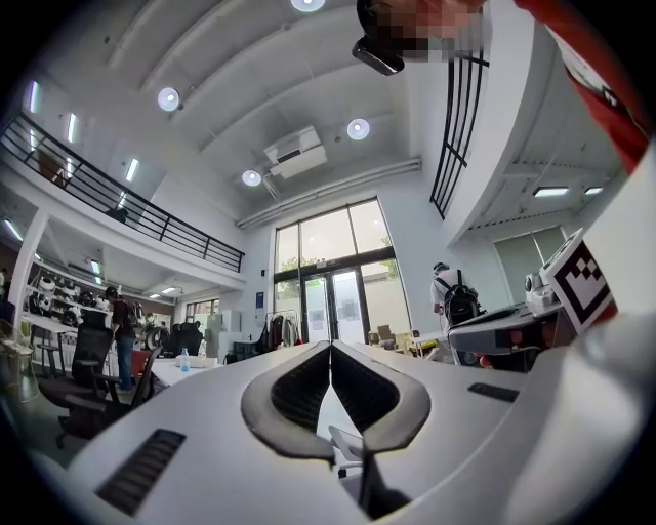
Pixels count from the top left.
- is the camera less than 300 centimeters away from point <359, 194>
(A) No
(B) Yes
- A
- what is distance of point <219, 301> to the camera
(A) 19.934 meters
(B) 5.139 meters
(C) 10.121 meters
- B
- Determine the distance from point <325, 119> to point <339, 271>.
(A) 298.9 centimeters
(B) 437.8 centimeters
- B
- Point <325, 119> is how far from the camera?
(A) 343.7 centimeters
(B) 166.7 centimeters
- A
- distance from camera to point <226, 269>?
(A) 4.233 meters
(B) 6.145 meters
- A
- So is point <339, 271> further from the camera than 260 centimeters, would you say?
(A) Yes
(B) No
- A
